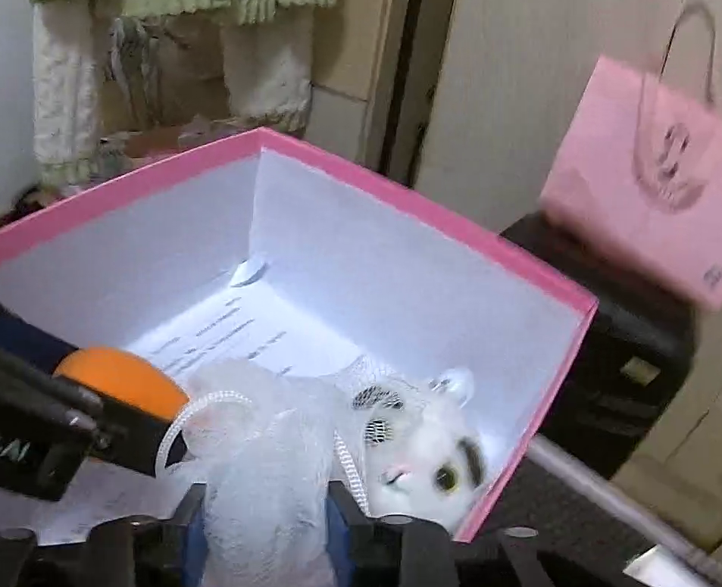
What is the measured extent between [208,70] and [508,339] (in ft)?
3.84

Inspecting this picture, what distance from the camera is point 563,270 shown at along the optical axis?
783mm

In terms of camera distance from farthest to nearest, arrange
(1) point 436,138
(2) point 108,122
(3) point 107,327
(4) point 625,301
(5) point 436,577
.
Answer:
(2) point 108,122
(1) point 436,138
(4) point 625,301
(3) point 107,327
(5) point 436,577

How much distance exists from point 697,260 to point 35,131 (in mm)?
1054

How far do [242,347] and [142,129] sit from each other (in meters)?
1.22

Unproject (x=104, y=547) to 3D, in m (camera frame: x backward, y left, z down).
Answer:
(-0.074, 0.039, 0.039)

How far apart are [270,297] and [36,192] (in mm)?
1332

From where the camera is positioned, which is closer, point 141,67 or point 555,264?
point 555,264

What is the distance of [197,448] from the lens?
14.8cm

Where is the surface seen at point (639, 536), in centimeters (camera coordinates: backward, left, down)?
(-28.1, -17.0, 13.3)

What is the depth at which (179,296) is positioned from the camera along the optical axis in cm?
32.1

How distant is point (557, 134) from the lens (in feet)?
2.90

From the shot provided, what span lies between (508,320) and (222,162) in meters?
0.17

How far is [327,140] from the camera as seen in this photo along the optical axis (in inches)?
48.90

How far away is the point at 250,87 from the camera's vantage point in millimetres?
1118

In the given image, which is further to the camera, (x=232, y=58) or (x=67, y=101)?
(x=232, y=58)

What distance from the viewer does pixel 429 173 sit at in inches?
40.73

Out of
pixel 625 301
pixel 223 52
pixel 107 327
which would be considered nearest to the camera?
pixel 107 327

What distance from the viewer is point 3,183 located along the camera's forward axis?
1304 mm

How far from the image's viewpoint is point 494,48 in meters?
0.87

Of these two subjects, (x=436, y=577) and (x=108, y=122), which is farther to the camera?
(x=108, y=122)

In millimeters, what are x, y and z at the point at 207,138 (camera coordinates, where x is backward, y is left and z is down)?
(-1078, 295, -316)

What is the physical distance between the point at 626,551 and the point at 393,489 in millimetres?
177
